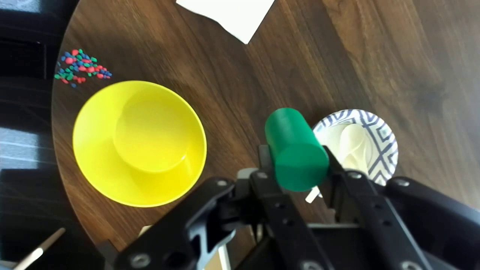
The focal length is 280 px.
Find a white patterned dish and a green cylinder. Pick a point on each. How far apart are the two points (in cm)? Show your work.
White patterned dish: pixel (386, 150), depth ≈ 43.6 cm
Green cylinder: pixel (290, 129), depth ≈ 15.4 cm
Offset in the image plane ≈ 20.3 cm
Depth offset = 43.6 − 15.4 = 28.2 cm
Straight-line distance = √(offset in the image plane² + depth offset²) = √(20.3² + 28.2²) = 34.7 cm
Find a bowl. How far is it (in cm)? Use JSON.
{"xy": [150, 135], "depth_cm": 43.1}
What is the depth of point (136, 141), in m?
0.431
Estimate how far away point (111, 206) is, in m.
0.460
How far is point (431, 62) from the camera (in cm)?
43.9
